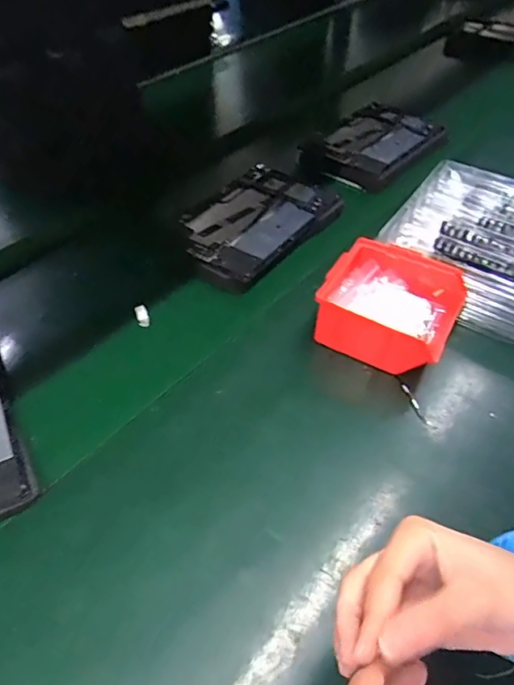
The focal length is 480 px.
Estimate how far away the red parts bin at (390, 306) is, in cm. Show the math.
Endpoints: (324, 278), (451, 331)
Real span ~ 15.2 cm
Apparent span = sqrt((451 - 324)**2 + (331 - 278)**2) = 138 px
Depth = focal length * real span / apparent span = 480 * 15.2 / 138 = 52.9 cm
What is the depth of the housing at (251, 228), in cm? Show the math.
Endpoints: (208, 280), (327, 186)
Real span ~ 21.1 cm
Apparent span = sqrt((327 - 208)**2 + (280 - 186)**2) = 152 px
Depth = focal length * real span / apparent span = 480 * 21.1 / 152 = 66.6 cm
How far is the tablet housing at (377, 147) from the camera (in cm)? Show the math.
Endpoints: (324, 169), (445, 131)
Real span ~ 21.7 cm
Apparent span = sqrt((445 - 324)**2 + (169 - 131)**2) = 127 px
Depth = focal length * real span / apparent span = 480 * 21.7 / 127 = 82.0 cm
